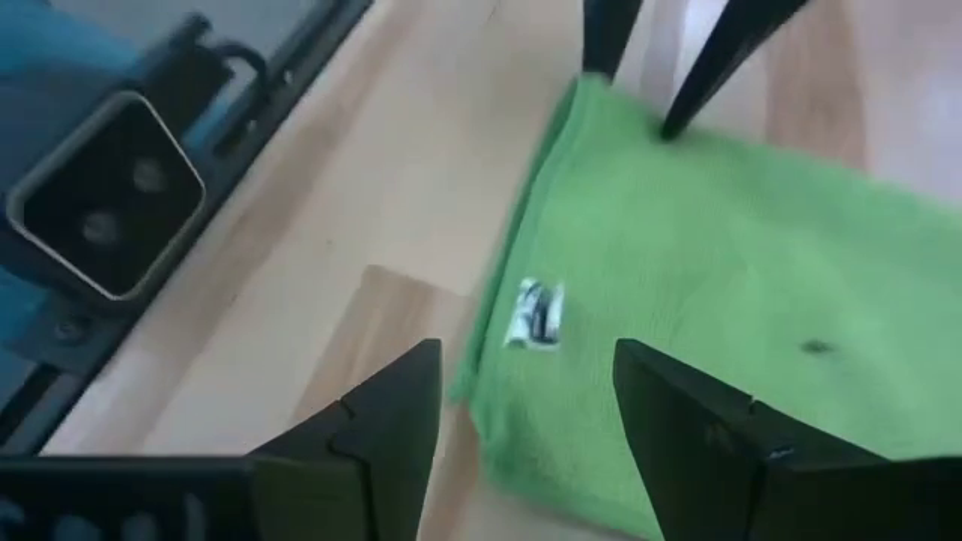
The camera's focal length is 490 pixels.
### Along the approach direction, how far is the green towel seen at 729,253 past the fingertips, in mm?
roughly 74 mm

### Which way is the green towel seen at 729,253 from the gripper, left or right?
right

